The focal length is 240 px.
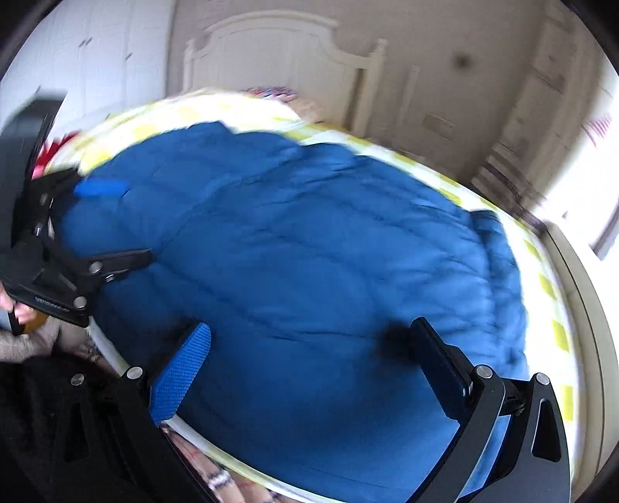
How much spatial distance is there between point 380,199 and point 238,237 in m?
0.11

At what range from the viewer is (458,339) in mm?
110

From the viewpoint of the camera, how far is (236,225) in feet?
0.47

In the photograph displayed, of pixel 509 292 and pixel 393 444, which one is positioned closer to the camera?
pixel 393 444

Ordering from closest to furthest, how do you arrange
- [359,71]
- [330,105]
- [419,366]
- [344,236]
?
[419,366] → [344,236] → [359,71] → [330,105]

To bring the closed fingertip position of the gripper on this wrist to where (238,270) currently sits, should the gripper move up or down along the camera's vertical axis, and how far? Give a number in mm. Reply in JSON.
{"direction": "up", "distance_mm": 29}

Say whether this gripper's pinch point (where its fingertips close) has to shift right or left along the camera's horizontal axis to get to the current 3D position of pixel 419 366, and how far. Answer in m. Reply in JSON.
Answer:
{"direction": "right", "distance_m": 0.052}

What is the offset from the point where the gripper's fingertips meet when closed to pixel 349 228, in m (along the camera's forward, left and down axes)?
(0.015, -0.023, -0.053)

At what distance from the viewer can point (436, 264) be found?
0.461ft

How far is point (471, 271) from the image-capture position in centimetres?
14.5

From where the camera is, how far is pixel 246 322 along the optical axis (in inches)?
4.26

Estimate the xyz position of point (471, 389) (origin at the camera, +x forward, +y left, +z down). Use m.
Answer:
(0.058, -0.055, 0.046)

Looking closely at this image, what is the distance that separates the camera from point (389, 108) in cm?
100.7

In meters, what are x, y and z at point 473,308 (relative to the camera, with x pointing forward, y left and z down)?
(0.125, -0.105, 0.034)

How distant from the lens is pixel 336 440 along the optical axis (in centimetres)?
7.9

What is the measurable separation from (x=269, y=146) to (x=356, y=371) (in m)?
0.21

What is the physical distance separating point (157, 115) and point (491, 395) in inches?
23.53

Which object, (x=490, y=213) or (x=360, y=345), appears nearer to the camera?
(x=360, y=345)

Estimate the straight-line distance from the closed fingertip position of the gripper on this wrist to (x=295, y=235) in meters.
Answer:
0.05

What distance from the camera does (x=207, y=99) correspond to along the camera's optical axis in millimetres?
454

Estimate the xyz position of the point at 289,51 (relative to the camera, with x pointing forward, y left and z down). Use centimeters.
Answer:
(98.3, 12.0, -115.9)

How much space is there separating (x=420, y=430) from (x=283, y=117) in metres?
0.68

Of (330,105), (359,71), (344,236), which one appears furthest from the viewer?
(330,105)

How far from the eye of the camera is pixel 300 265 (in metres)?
0.13

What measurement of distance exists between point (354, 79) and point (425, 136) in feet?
1.54

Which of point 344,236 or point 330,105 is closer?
point 344,236

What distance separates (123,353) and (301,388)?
3.92 inches
